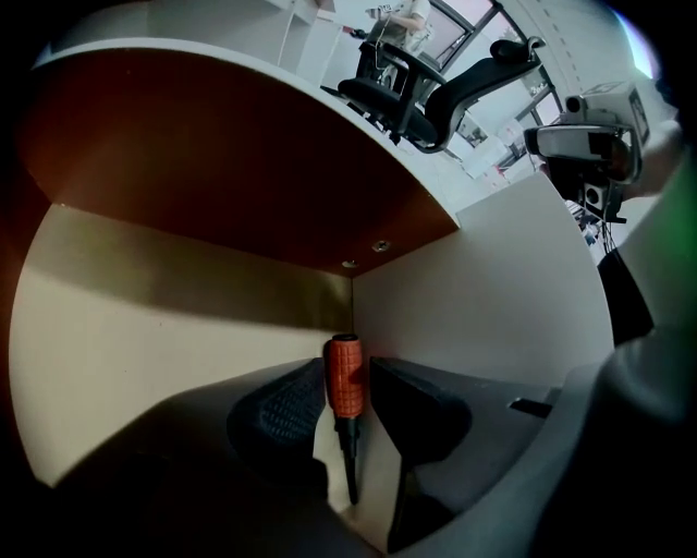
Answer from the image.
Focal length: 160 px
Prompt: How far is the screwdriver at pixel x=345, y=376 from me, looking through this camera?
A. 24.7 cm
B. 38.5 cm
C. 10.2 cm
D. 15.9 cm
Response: C.

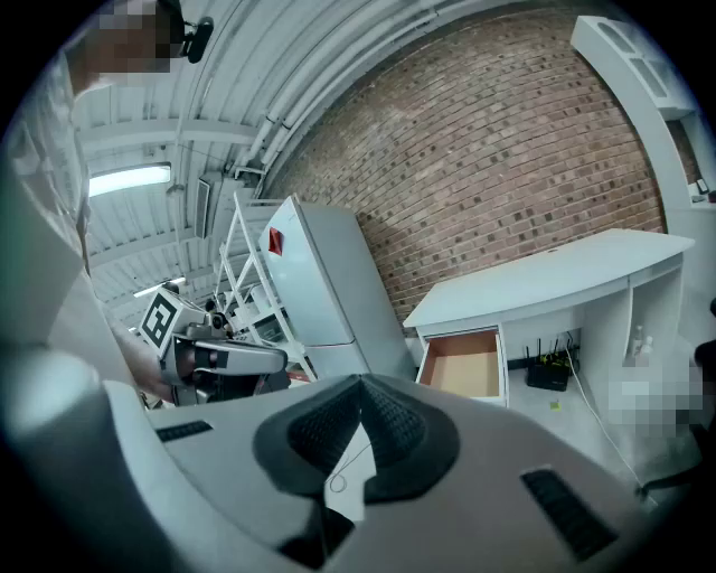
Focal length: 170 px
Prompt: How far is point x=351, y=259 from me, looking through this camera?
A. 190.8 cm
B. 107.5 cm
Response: B.

